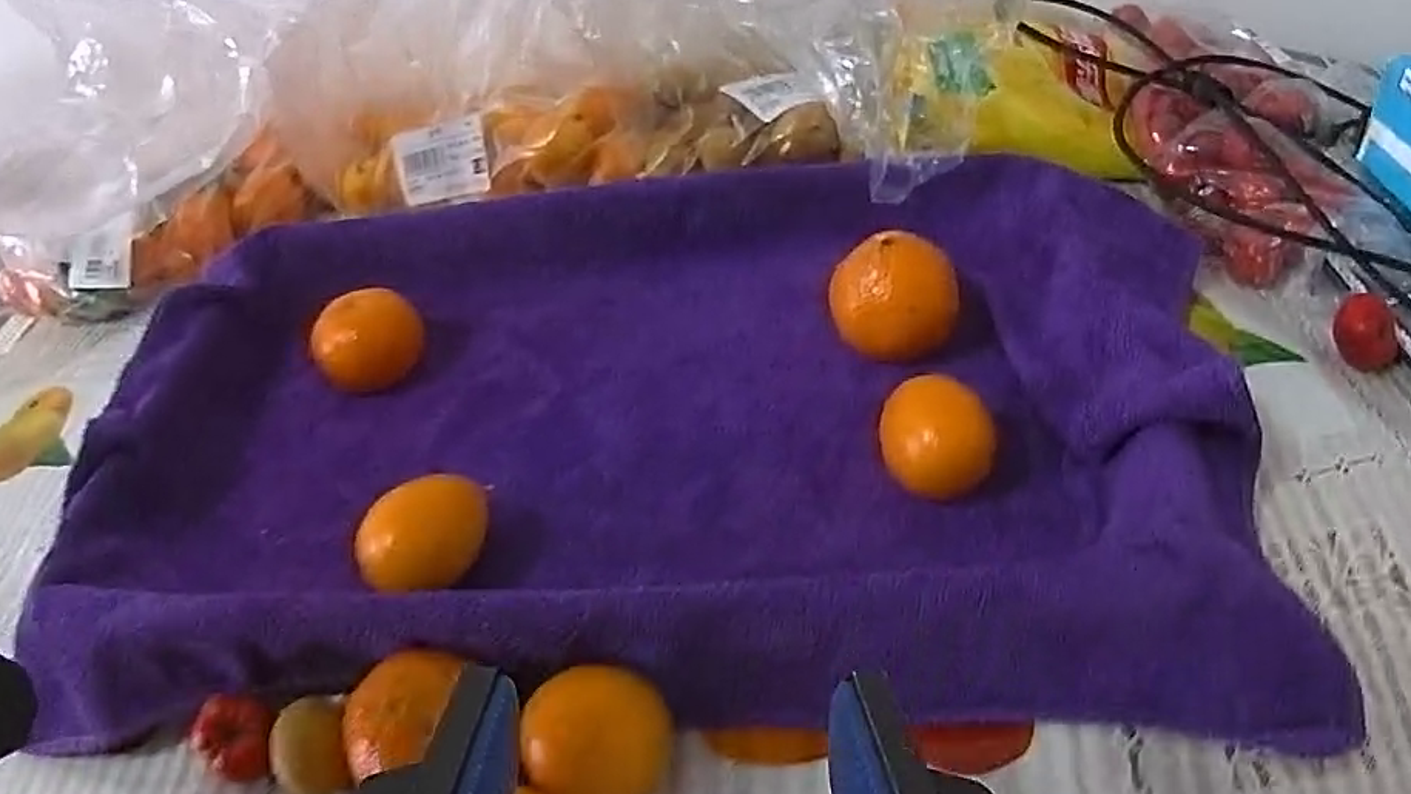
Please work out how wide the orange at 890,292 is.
1.6 inches

